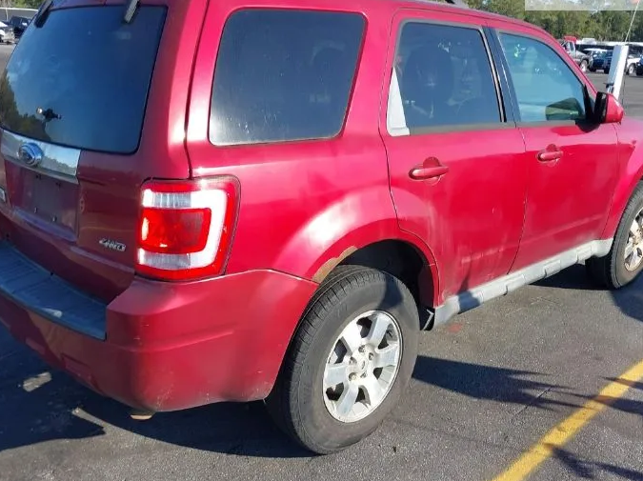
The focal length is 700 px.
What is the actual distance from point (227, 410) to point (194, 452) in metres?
0.38

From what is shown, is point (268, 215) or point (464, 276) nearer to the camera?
point (268, 215)

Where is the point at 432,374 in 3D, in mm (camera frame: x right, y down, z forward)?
(633, 769, 3952)

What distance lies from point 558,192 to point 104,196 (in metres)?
2.70

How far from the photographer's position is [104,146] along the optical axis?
2.66 meters

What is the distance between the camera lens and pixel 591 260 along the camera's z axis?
16.9ft

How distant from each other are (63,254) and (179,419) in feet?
3.43

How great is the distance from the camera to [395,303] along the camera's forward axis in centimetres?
318

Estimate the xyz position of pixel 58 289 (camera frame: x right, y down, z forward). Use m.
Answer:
(-1.11, 0.21, 2.98)

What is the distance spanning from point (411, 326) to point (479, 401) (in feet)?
2.31

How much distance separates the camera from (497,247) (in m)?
3.84

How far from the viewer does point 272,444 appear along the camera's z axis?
10.7 ft

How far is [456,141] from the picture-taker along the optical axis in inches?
136

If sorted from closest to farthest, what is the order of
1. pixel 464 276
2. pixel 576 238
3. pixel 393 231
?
pixel 393 231 < pixel 464 276 < pixel 576 238

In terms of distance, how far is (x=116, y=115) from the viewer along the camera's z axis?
104 inches

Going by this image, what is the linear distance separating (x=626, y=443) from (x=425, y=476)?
104 cm

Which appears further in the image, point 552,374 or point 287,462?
point 552,374

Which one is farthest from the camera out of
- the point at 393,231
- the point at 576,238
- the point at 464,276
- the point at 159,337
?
the point at 576,238

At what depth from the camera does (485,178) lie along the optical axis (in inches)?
141

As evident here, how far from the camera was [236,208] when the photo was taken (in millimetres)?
2560

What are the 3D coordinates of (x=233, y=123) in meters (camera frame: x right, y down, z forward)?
(-0.33, -0.44, 2.63)

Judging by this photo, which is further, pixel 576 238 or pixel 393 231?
pixel 576 238

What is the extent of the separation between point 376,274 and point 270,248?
2.12 feet
